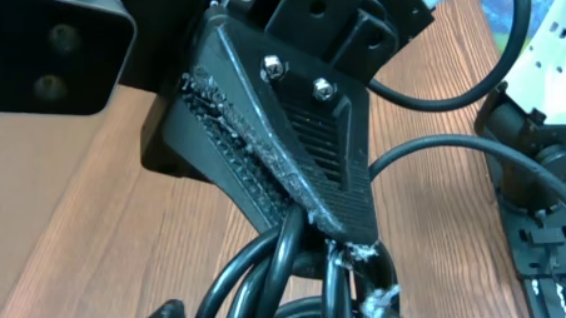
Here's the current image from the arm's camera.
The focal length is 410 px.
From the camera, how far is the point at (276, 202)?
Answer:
About 11.6 cm.
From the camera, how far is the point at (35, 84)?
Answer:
About 12.2 cm.
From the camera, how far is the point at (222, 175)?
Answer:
About 12.5 cm.
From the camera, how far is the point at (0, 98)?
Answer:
About 11.8 cm.
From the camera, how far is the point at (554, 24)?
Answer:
About 32.6 cm.
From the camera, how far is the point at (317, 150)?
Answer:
About 11.9 cm.
